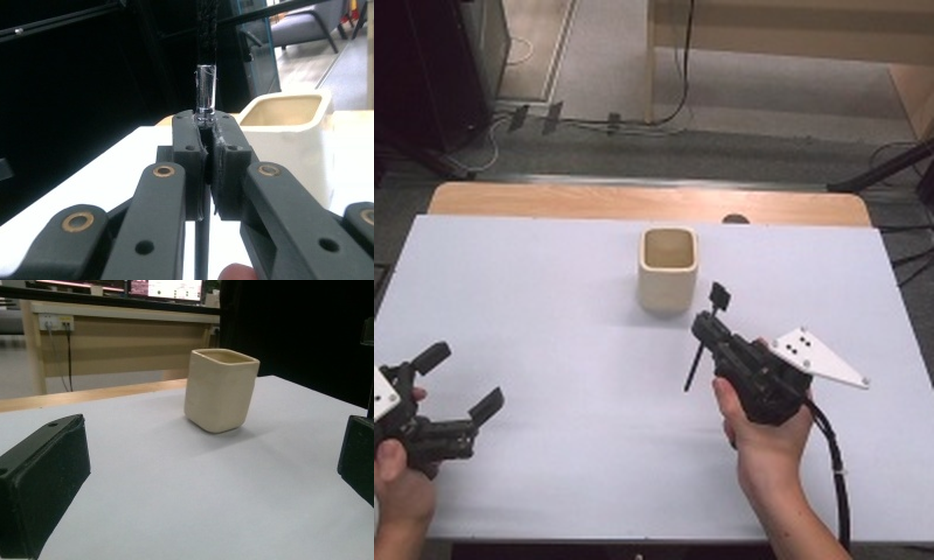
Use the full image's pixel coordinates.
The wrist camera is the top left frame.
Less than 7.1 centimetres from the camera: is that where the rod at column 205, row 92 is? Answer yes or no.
no
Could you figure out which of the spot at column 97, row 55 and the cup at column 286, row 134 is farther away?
The spot at column 97, row 55 is the farther one.
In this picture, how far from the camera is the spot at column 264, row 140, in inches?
It's roughly 9.0 inches from the lens.
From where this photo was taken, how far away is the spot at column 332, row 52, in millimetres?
The depth is 2912 millimetres.
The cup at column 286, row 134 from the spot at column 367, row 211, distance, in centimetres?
Roughly 15.8 centimetres in a straight line.
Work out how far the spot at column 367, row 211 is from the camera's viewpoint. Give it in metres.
Approximately 0.062 metres.
